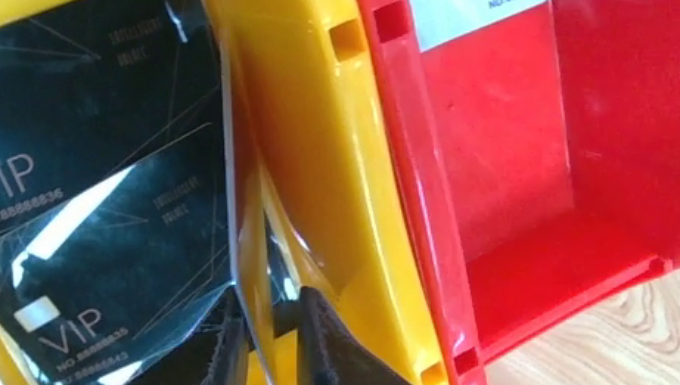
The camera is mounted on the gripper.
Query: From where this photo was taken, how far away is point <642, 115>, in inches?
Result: 9 inches
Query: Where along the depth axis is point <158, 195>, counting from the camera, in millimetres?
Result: 187 millimetres
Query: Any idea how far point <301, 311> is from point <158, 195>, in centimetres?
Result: 8 centimetres
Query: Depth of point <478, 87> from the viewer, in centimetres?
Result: 24 centimetres
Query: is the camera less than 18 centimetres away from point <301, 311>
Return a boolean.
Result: true
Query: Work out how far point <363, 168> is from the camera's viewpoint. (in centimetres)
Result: 14 centimetres
